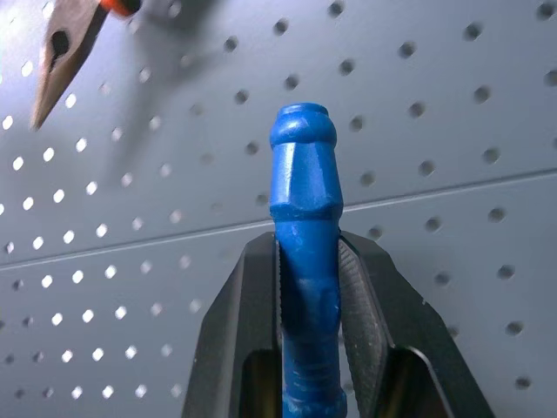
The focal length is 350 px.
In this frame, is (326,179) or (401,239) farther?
(401,239)

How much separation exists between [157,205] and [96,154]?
0.148 feet

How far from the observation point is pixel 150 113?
0.567ft

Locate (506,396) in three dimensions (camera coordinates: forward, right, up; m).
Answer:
(0.142, 0.095, -0.078)

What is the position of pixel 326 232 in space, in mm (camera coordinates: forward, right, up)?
(89, 12, -6)

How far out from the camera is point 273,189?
9.4 cm

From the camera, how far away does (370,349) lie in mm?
66

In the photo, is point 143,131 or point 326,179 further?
point 143,131

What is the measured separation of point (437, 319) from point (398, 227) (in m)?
0.089

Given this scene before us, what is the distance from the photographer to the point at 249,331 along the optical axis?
61 millimetres

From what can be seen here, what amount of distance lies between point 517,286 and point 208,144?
149mm

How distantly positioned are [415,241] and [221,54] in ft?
0.408

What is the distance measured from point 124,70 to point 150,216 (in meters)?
0.076

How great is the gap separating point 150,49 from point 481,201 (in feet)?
0.560

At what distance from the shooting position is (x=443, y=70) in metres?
0.142

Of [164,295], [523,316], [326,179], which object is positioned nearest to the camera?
[326,179]

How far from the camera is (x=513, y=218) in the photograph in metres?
0.139

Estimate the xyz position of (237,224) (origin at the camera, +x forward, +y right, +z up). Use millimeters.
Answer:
(164, -20, -6)

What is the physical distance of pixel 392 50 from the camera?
0.479 ft

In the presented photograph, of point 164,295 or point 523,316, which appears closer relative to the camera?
point 523,316

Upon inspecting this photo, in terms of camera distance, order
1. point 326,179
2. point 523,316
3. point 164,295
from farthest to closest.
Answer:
1. point 164,295
2. point 523,316
3. point 326,179

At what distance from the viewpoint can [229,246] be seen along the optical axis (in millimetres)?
164

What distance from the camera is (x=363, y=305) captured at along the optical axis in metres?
0.070
